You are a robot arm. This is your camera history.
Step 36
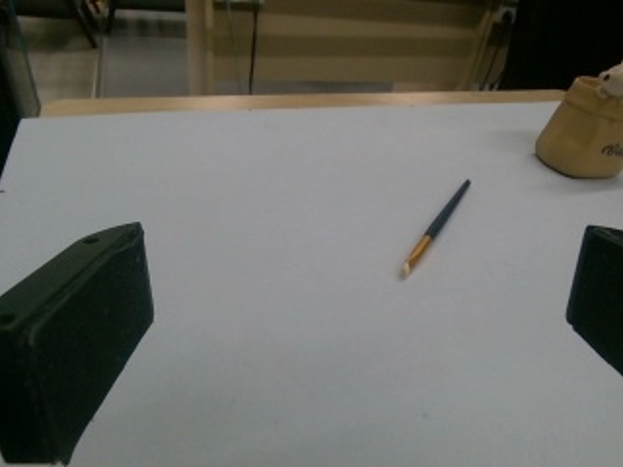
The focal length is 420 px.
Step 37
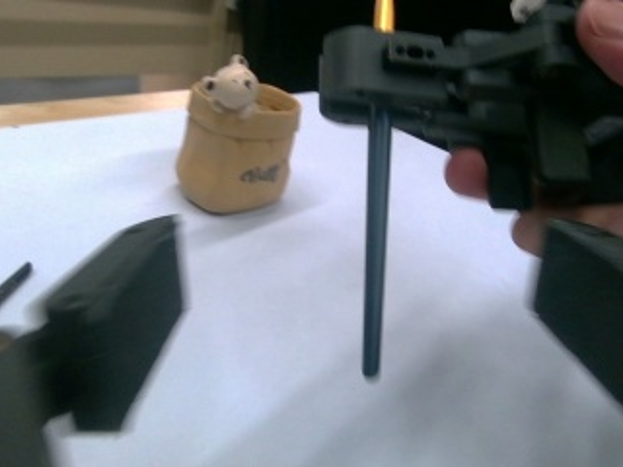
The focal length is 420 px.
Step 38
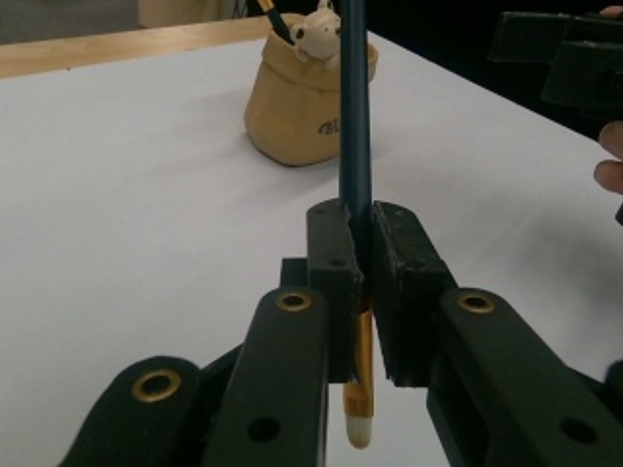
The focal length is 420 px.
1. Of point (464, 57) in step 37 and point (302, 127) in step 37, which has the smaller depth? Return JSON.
{"estimate": "point (464, 57) in step 37"}
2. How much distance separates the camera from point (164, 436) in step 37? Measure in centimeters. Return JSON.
{"estimate_cm": 16.7}
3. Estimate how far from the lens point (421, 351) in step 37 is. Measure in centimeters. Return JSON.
{"estimate_cm": 23.7}
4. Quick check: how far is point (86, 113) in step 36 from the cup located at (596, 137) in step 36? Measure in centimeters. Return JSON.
{"estimate_cm": 49.1}
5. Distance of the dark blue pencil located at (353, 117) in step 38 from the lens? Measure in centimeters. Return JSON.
{"estimate_cm": 9.2}
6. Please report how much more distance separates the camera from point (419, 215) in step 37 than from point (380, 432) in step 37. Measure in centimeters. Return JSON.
{"estimate_cm": 18.2}
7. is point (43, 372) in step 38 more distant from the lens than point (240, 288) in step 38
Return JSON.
{"estimate": false}
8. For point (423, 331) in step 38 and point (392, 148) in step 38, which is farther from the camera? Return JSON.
{"estimate": "point (392, 148) in step 38"}
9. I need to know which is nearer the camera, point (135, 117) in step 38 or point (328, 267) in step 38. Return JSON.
{"estimate": "point (328, 267) in step 38"}
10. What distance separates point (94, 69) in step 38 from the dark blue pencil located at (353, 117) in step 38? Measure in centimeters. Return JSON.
{"estimate_cm": 32.6}
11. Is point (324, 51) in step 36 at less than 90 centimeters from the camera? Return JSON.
{"estimate": false}
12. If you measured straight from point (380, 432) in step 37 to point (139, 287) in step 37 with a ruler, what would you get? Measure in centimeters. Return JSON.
{"estimate_cm": 15.2}
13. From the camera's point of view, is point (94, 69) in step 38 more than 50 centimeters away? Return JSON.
{"estimate": false}
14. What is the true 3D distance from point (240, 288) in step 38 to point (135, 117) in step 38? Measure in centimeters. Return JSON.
{"estimate_cm": 16.9}
